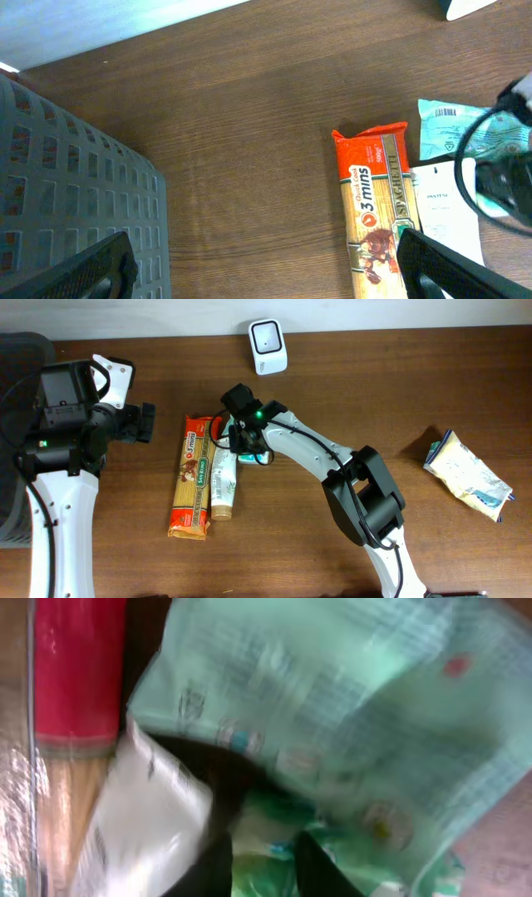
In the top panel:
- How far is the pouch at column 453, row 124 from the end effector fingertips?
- about 330 mm
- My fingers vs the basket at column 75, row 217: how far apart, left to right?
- 155 mm left
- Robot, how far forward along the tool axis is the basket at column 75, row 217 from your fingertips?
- about 100 mm
